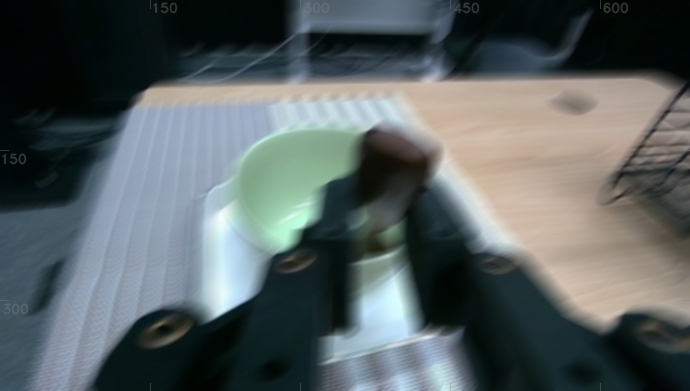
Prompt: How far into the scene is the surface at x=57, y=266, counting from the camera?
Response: Approx. 35.7 in.

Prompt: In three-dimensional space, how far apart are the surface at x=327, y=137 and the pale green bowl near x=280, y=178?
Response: Approx. 1.7 in.

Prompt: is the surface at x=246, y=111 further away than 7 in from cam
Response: Yes.

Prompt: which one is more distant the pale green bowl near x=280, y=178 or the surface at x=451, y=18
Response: The surface at x=451, y=18.

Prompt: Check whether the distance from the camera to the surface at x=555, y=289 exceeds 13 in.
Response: No.

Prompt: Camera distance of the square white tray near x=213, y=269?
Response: Approx. 9.0 in.

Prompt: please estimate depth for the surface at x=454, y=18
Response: Approx. 81.2 in.

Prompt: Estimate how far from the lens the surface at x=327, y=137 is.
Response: Approx. 9.8 in.

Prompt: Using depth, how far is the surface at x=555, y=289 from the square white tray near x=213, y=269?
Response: Approx. 9.2 in.

